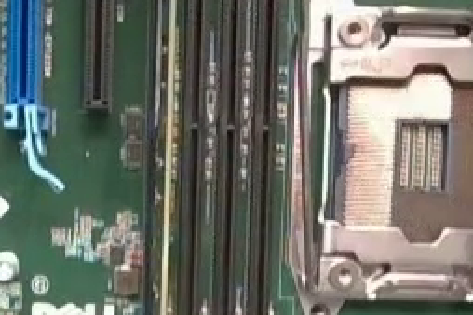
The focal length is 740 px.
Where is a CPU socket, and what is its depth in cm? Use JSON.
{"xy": [418, 103], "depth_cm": 21.2}
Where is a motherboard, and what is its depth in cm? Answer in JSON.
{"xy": [177, 103], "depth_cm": 21.1}
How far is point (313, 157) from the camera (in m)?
0.212
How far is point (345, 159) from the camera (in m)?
0.212
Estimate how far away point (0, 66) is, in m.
0.212
